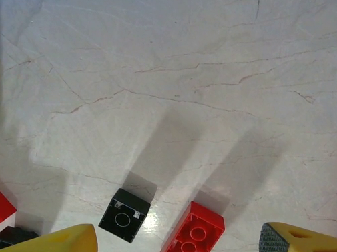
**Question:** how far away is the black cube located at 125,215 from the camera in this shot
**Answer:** 213 millimeters

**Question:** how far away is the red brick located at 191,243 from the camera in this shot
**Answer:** 211 millimeters

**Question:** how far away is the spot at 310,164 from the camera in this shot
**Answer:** 208 millimeters

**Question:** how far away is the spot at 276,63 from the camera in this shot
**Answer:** 196 millimeters

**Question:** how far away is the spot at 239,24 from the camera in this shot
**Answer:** 194 millimeters

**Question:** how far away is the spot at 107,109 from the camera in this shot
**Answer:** 220 millimeters

